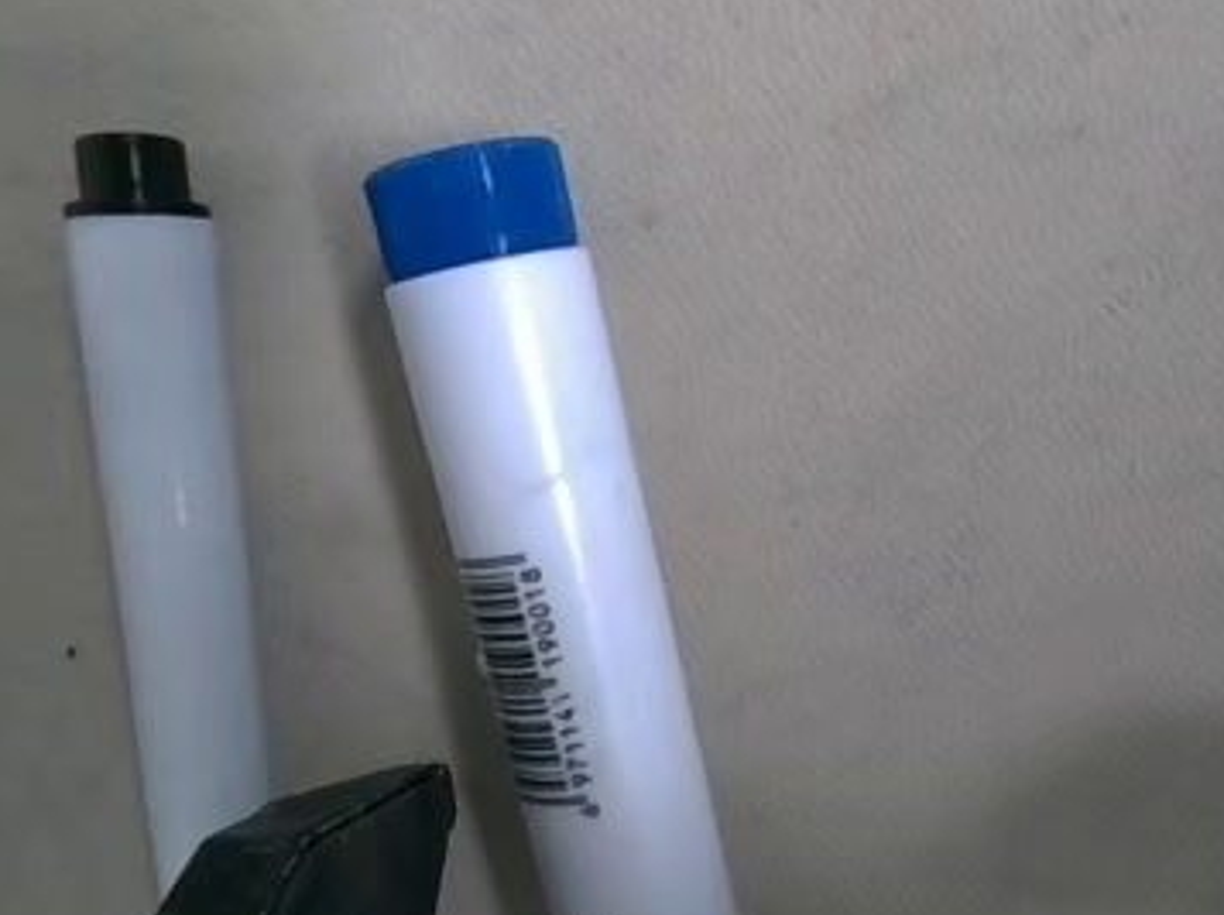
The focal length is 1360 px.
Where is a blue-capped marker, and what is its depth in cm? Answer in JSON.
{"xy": [594, 844], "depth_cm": 10.0}
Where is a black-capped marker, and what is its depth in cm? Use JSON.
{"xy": [156, 553], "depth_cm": 9.1}
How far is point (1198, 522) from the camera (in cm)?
10.1
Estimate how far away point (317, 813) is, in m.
0.09
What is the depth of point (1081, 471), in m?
0.10
